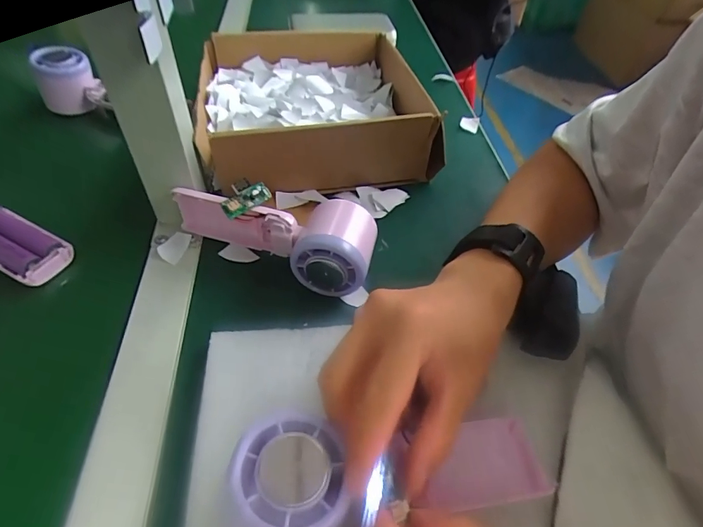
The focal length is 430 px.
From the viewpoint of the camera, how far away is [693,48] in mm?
248

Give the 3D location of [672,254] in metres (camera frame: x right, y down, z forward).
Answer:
(0.179, -0.005, 0.238)

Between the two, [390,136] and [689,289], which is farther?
[390,136]

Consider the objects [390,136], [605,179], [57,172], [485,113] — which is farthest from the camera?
[485,113]

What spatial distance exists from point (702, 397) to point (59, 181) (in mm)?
662

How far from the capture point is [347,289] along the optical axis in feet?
1.046

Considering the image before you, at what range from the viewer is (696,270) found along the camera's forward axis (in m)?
0.218

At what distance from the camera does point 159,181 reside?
343 mm

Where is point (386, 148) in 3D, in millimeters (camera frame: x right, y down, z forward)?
(33, -107, 396)

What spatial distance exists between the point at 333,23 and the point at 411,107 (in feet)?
0.672

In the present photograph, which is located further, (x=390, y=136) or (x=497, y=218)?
(x=390, y=136)

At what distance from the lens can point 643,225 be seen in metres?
0.271

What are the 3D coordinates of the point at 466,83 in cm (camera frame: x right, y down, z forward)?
(37.5, -58.4, 138.5)

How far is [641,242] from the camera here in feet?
0.897

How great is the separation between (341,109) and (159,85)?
197 mm

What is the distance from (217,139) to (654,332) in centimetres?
32.7

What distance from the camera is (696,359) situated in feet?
0.681

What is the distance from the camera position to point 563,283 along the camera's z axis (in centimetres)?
30.6

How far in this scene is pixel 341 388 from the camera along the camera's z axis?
0.675 feet

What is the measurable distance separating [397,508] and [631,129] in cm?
28.1

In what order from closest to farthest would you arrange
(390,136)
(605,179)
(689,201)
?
(689,201) → (605,179) → (390,136)

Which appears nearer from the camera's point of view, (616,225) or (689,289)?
(689,289)

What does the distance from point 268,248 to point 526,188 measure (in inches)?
8.39
